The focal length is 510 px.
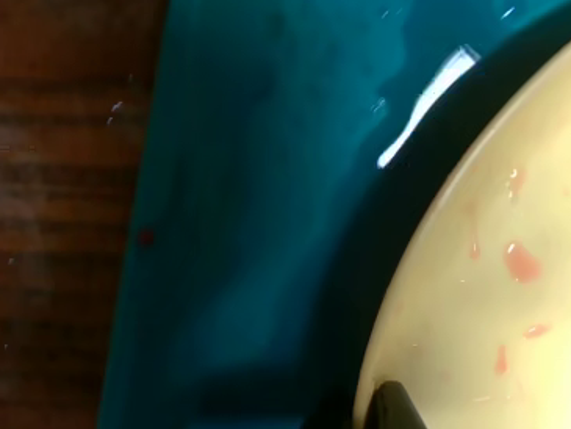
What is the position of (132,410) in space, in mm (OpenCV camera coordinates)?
(-29, 38, 103)

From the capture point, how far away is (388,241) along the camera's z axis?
0.310 ft

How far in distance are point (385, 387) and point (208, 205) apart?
45 millimetres

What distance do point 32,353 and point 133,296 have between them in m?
0.02

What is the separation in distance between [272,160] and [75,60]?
3.7 cm

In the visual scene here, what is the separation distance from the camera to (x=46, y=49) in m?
0.09

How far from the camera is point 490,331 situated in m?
0.10

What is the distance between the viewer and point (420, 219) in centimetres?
9.4

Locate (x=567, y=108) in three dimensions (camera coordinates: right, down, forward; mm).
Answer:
(52, -20, 88)

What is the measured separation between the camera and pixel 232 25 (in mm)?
89

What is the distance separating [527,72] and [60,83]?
8.2 cm

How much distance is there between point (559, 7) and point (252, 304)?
79 millimetres

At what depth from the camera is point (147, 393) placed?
0.10 m

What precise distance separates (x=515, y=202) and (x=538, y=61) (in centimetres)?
2.6

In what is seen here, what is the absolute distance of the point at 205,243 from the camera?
0.10m

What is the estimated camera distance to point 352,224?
9.5 centimetres

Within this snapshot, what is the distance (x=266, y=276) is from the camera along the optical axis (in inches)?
3.82

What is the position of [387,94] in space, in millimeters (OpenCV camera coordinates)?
(19, -22, 91)
